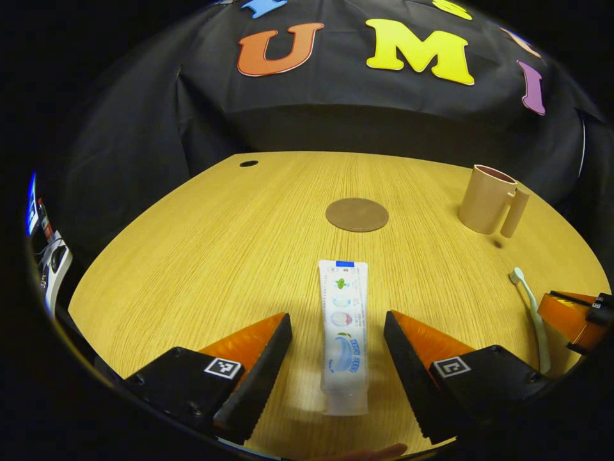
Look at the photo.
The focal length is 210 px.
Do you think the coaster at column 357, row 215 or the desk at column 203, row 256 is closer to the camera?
The desk.
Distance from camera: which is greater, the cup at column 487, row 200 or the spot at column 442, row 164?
The spot at column 442, row 164.
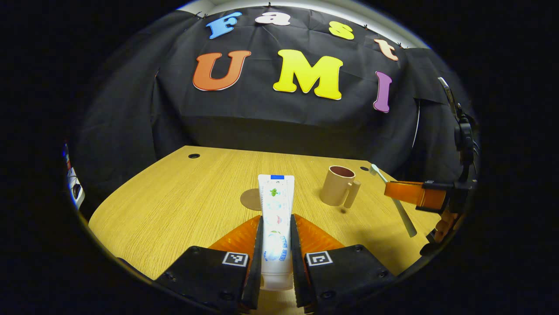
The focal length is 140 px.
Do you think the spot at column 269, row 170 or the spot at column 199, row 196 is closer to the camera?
The spot at column 199, row 196.
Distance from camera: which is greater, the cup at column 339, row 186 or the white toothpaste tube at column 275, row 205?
The cup.
